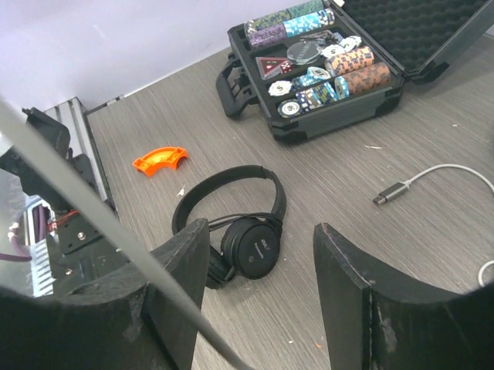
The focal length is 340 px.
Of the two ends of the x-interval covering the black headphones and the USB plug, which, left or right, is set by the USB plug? right
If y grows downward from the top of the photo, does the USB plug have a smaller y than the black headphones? yes
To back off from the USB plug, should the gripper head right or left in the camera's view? left
